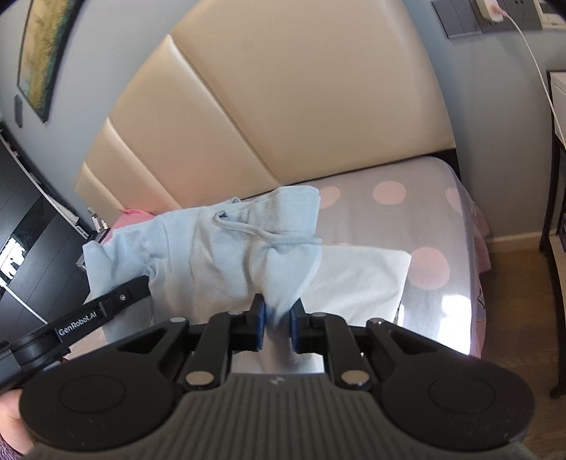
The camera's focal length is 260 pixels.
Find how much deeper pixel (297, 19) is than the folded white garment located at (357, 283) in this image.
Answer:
98 millimeters
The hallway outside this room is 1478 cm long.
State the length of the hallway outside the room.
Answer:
1478 cm
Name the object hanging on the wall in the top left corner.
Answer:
A framed painting
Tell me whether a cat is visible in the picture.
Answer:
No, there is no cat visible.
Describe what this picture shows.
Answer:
A black two-fingered gripper is at a pale folded garment on a bed with a polka-dot sheet and a cream padded headboard.
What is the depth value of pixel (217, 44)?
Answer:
458 millimeters
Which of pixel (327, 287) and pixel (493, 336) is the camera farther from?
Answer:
Pixel (493, 336)
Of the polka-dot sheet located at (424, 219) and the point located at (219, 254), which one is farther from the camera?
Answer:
The polka-dot sheet
